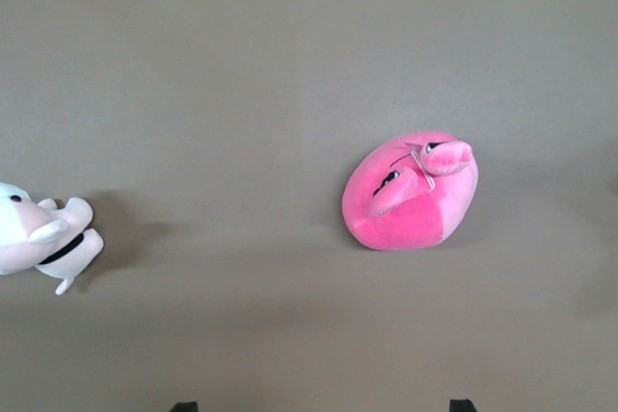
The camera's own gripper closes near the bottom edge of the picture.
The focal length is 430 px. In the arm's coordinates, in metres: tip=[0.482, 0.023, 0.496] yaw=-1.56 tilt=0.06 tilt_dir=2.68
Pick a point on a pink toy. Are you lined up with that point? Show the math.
Pink toy: pixel (411, 192)
Where the gripper would land: (352, 235)
Offset right in the image ≈ 0.075 m
Offset up in the image ≈ 0.070 m
Image right, in the arm's axes = (cos(yaw), sin(yaw)) = (cos(-1.56), sin(-1.56)) = (0.011, -1.000)
Image up, in the arm's axes = (-sin(yaw), cos(yaw)) = (1.000, 0.011)
Move = offset right × image right + offset up × image up = 0.075 × (0.011, -1.000) + 0.070 × (1.000, 0.011) = (0.071, -0.074) m
Goal = tip + move = (0.482, 0.023) + (0.071, -0.074) = (0.553, -0.051) m
Distance to move = √(0.071² + (-0.074)²) = 0.103 m
Lined up (within 0.02 m)? 0.103 ≥ 0.02, so no
